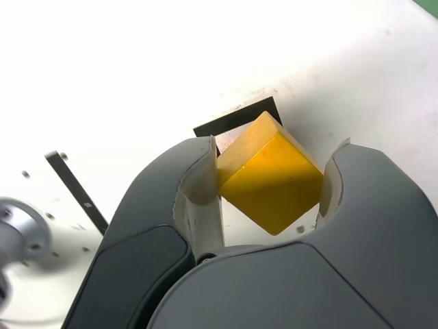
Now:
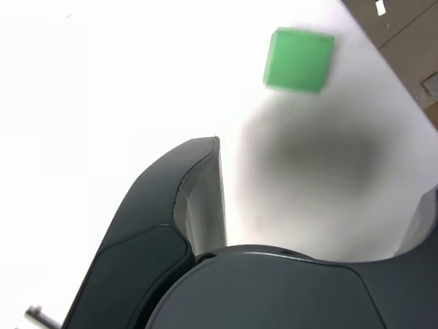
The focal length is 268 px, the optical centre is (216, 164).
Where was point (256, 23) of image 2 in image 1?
out of view
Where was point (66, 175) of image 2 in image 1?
[178, 11]
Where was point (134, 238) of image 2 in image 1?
on the gripper
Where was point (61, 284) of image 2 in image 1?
[108, 131]
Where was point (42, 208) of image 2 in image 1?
[132, 38]
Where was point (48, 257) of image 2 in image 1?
[109, 96]
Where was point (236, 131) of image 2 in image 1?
[362, 33]
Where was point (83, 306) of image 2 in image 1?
on the gripper
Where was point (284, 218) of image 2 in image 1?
[355, 133]
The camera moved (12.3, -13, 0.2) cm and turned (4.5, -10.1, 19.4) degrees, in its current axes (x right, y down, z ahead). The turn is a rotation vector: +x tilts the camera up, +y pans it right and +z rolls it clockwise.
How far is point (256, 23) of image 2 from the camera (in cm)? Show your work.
Match in image 1: out of view, so can't triangulate
Depth by eye ≈ 21.6 cm
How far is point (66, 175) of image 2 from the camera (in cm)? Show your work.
Match in image 1: (178, 11)
Lens distortion: small
With the camera's turn undone = (178, 11) rotated by (-4.5, 10.1, -19.4) degrees = (183, 53)
Shift in y = 53 - 175 = -122 px
Pixels from centre = 53 - 164 = -111 px
Depth = (focal length × move down - pixels from centre × move ahead) / shift = (268 × (-13) - (-111) × 0.2) / (-122) = (-3484 - (-22.2)) / (-122) = -3461.8 / (-122) = 28.4 cm
